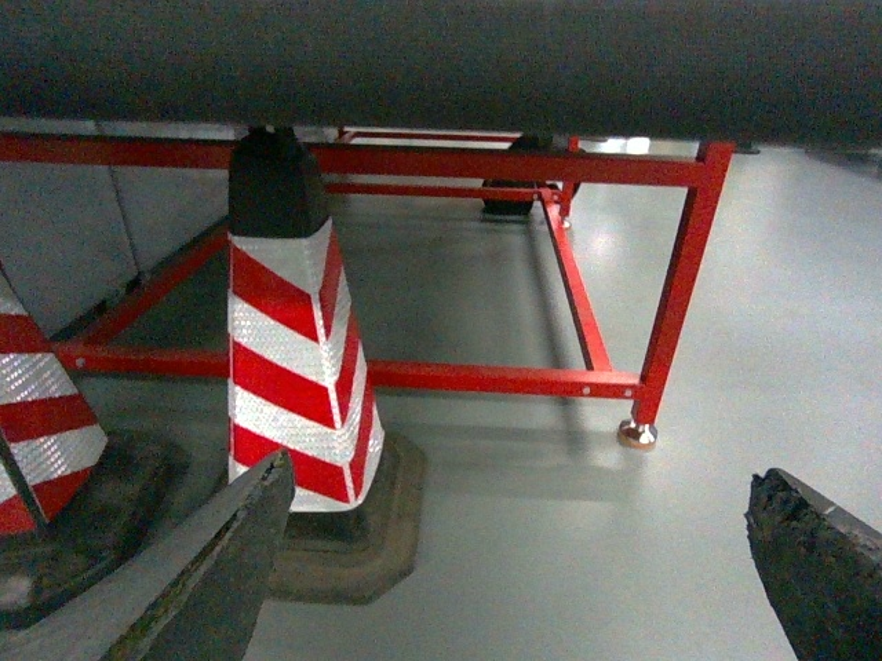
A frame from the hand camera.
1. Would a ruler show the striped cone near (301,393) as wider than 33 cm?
no
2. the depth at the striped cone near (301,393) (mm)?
around 750 mm
